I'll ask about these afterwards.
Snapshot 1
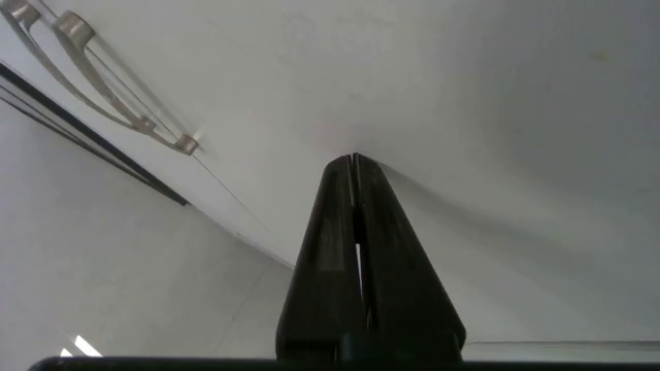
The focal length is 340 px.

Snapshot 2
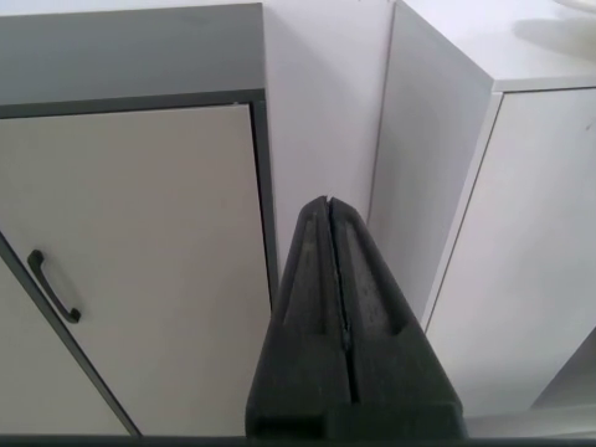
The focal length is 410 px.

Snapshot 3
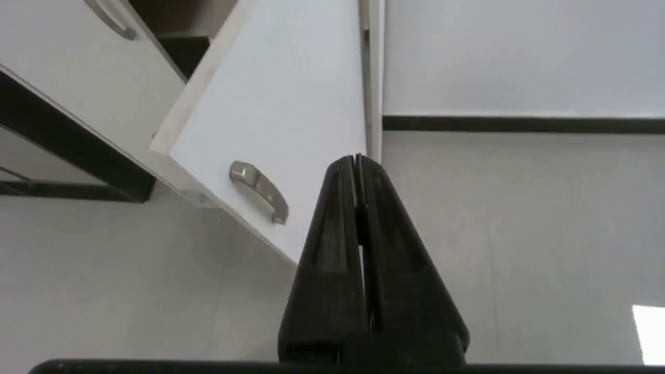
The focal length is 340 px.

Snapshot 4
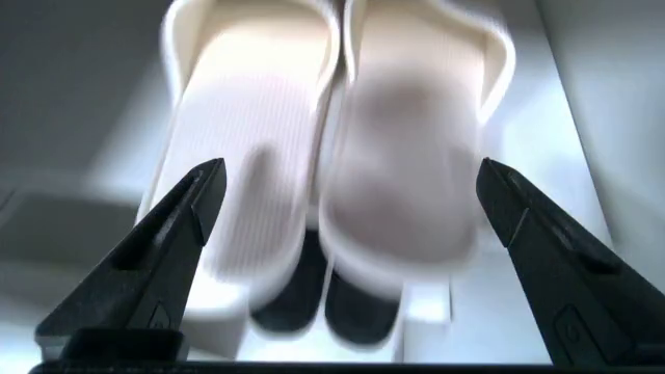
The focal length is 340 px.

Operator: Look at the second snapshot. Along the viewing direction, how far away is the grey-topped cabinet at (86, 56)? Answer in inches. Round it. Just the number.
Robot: 13
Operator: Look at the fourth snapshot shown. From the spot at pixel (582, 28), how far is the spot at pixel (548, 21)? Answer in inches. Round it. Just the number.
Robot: 1
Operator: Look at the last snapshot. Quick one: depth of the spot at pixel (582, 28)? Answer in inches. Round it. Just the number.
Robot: 10
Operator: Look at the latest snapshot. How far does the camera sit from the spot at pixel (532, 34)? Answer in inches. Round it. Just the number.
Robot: 10
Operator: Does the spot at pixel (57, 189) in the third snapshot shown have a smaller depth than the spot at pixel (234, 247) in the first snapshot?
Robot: nope
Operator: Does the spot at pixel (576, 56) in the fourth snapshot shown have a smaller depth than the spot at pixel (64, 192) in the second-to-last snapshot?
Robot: yep
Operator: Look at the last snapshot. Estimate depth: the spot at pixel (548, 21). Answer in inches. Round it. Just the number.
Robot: 10
